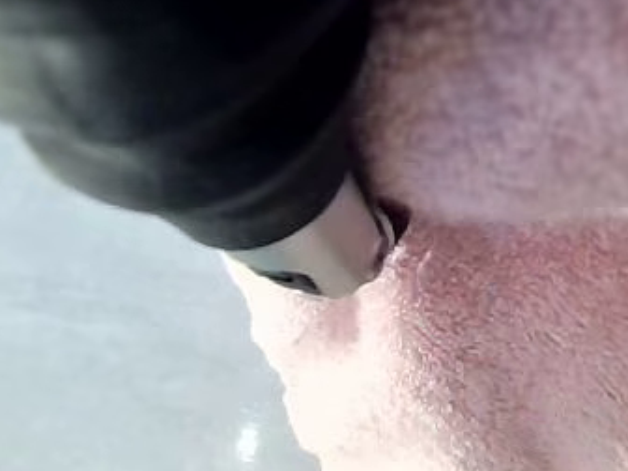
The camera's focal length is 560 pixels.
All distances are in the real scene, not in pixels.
Prompt: What's the spatial distance between pixel x=499, y=66 and pixel x=408, y=8?
Response: Just about 17mm.

Prompt: Estimate depth: pixel x=251, y=215.
Response: It's about 89mm away.

Prompt: How much greater is the camera distance to pixel x=144, y=462 than to pixel x=262, y=189?
Response: Pixel x=144, y=462 is 263mm farther back.

Prompt: Where along the depth axis is pixel x=499, y=66, counting from the camera?
Response: It's roughly 84mm from the lens.

